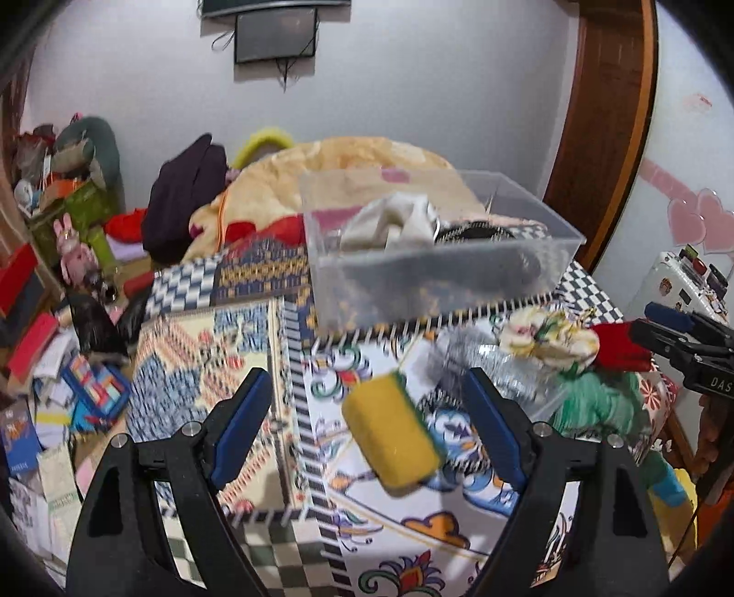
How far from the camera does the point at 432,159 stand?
0.833 metres

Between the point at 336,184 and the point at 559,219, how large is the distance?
24.4 cm

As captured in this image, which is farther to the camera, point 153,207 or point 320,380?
point 153,207

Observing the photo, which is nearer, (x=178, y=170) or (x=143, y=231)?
(x=143, y=231)

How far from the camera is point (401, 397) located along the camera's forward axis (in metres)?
0.144

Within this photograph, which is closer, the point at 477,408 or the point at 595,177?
the point at 477,408

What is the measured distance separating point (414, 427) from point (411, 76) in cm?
171.0

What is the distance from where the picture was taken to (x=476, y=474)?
0.140 meters

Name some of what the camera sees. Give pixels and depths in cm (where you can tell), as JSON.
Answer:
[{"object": "white cabinet", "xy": [679, 276]}, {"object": "beige quilt", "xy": [358, 156], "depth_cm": 73.8}, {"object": "yellow-green sponge", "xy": [390, 436], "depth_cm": 12.8}, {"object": "white cloth", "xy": [395, 221], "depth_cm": 20.0}, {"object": "green cloth", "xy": [592, 404], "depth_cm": 14.1}, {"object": "silvery scrubber", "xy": [464, 363]}]

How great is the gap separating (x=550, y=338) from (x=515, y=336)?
28 millimetres

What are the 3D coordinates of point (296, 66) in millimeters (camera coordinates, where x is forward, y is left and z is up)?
(1041, 362, 1159)

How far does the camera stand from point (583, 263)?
1.172 metres

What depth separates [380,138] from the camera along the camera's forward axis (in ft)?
2.614

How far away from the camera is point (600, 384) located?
152mm

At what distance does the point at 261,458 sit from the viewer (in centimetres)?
14.4

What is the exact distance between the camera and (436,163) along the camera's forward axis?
2.720 ft

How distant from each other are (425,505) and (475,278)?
0.543ft

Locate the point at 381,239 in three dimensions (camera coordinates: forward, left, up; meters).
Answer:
(0.235, -0.012, 0.048)
